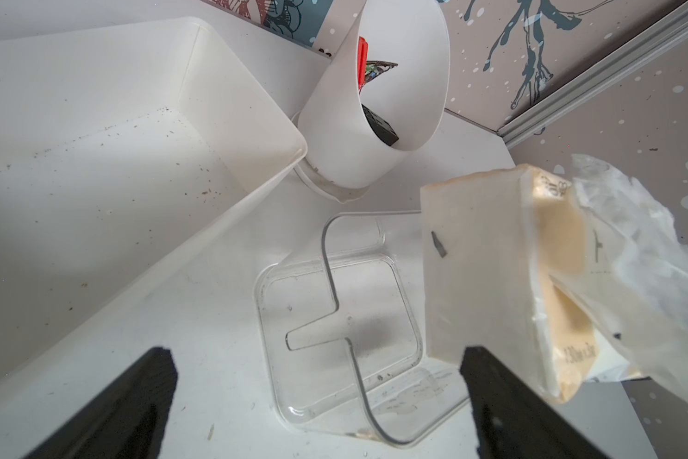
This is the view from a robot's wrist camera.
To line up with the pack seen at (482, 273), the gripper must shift right.
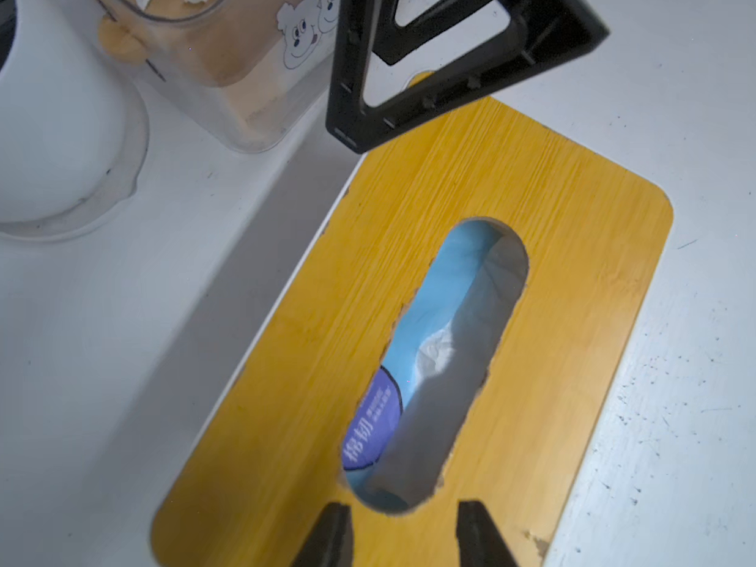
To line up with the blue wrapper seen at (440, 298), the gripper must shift right.
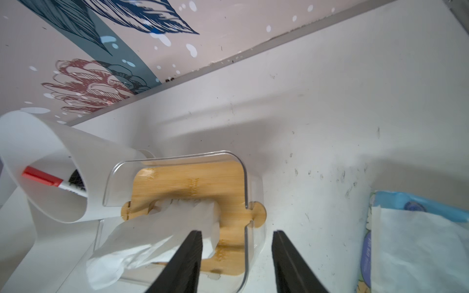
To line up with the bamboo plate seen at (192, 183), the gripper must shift left.
